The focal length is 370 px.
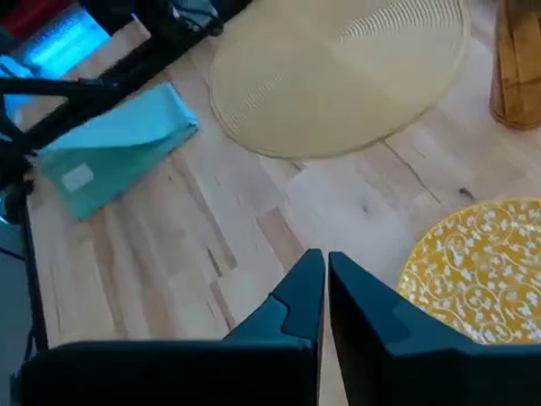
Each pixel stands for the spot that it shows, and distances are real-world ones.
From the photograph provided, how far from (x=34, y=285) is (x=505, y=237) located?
1.976ft

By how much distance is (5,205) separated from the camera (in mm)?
643

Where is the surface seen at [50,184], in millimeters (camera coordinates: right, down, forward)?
(-365, -31, 627)

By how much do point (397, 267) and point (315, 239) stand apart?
9.3 centimetres

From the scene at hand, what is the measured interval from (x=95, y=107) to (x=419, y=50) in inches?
20.87

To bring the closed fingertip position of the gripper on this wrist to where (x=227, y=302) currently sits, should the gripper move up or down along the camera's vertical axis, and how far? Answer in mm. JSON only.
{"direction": "down", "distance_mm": 93}

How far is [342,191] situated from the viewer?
1.362ft

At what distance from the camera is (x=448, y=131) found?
395mm

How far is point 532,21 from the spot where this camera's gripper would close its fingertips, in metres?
0.284

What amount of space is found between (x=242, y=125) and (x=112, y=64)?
35.4cm

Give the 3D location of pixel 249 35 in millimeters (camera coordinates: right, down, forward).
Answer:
(-33, -270, 591)

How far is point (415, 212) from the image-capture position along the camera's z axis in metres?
0.373

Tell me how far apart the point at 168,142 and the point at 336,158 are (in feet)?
0.846

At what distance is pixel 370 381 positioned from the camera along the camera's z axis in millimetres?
65

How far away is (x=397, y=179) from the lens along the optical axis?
39.5 centimetres

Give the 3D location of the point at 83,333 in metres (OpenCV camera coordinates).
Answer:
(-0.234, 0.164, 0.470)

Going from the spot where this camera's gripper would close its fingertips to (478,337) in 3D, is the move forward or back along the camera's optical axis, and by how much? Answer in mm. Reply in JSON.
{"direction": "forward", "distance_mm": 192}

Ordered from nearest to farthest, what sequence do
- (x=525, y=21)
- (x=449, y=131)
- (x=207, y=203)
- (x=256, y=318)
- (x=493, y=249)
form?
(x=256, y=318) < (x=525, y=21) < (x=493, y=249) < (x=449, y=131) < (x=207, y=203)

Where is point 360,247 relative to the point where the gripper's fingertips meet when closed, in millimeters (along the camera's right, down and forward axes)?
(78, 28, 272)

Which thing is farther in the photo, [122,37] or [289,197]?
[122,37]

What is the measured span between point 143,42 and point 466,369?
723 mm

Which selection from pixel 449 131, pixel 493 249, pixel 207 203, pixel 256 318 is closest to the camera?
pixel 256 318

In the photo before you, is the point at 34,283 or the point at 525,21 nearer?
the point at 525,21

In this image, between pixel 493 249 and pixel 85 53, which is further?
pixel 85 53

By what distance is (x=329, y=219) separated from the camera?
0.406 meters

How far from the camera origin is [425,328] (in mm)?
60

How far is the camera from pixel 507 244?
0.320 m
